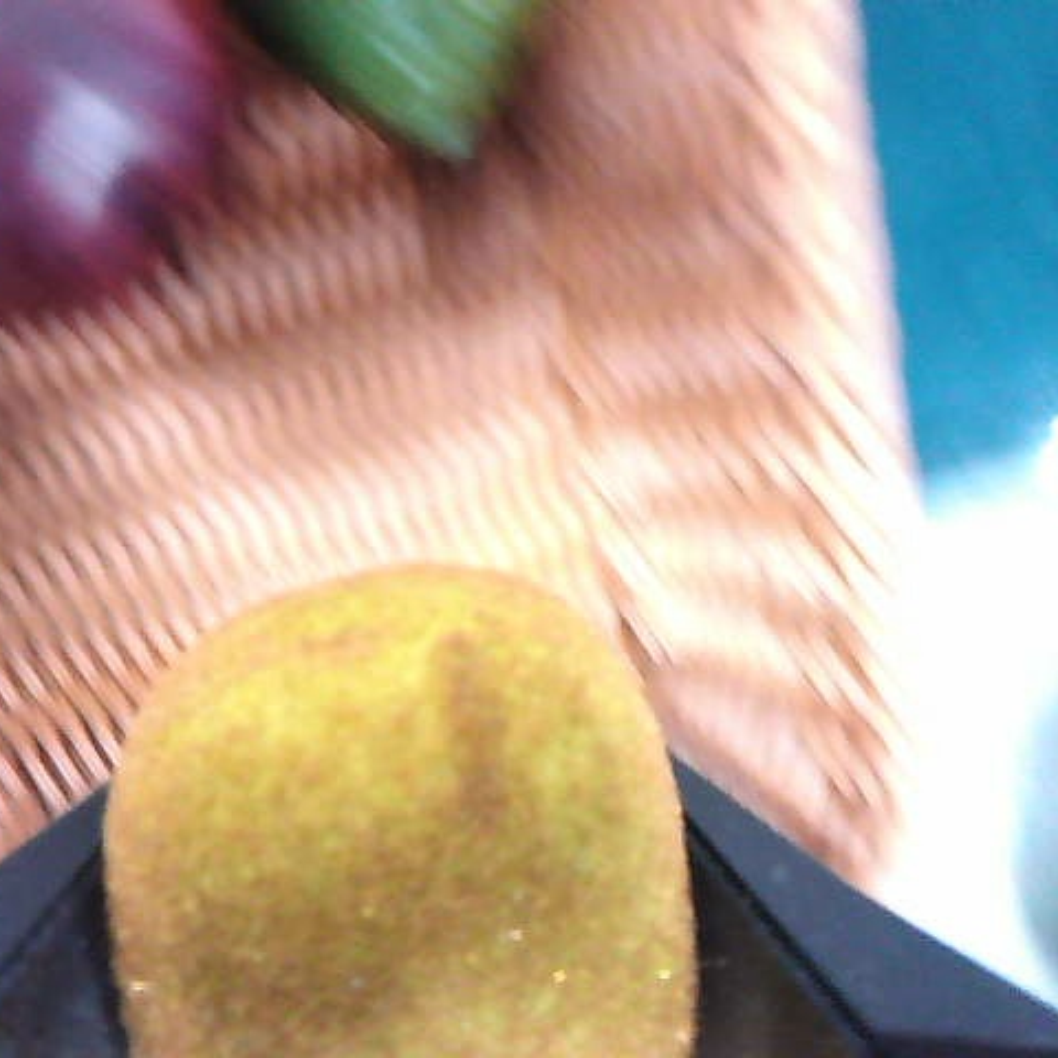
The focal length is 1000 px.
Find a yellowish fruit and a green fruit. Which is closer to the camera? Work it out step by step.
Yellowish fruit: pixel (404, 816), depth: about 8.2 cm
Green fruit: pixel (391, 67), depth: about 14.2 cm
Comparison: 8.2 < 14.2
Answer: yellowish fruit
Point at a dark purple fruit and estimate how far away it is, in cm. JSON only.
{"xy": [14, 142], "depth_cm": 12.4}
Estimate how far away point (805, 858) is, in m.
0.092
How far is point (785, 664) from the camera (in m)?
0.169
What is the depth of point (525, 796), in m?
0.083
